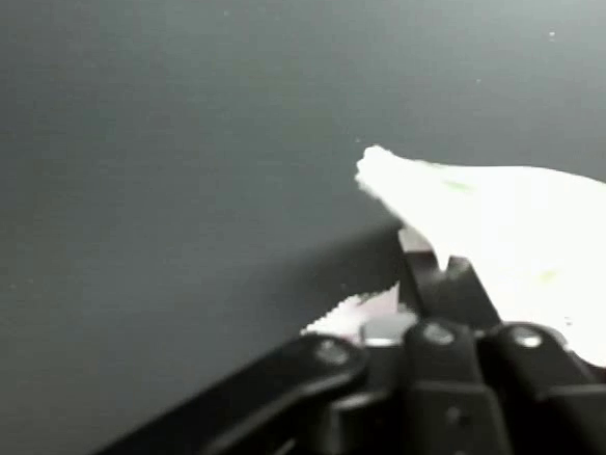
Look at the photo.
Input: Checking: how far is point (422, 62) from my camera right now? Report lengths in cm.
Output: 28.9 cm
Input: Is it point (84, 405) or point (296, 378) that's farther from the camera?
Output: point (84, 405)
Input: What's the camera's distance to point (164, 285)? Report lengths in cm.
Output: 29.4 cm
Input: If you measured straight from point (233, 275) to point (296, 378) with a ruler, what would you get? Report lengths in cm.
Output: 18.2 cm
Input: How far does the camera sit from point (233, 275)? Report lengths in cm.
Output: 29.4 cm
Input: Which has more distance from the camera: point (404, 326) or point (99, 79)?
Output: point (99, 79)
